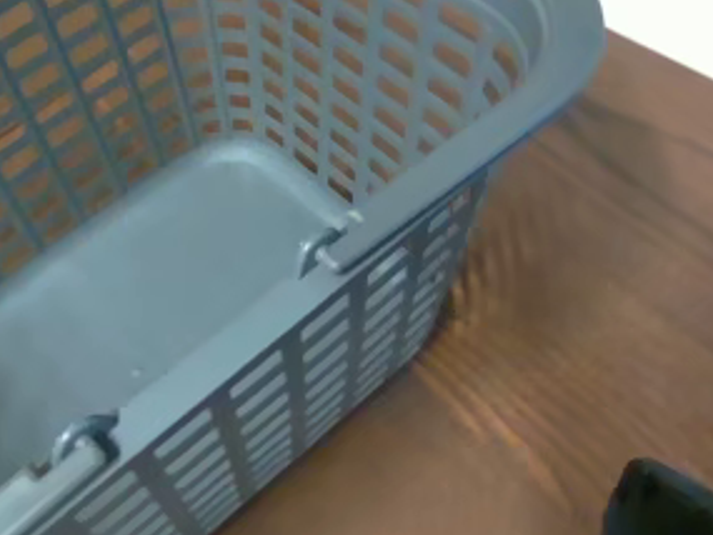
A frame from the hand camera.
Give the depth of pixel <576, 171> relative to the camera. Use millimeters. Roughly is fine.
Roughly 633 mm from the viewpoint.
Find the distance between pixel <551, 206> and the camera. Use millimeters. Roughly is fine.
I'd say 617 mm.
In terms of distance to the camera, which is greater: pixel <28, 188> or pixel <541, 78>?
It would be pixel <28, 188>.
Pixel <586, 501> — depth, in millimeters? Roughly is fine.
Close to 507 mm.
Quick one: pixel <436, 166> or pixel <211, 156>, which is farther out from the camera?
My answer is pixel <211, 156>.
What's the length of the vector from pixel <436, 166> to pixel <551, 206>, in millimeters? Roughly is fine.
Around 350 mm, point to point.
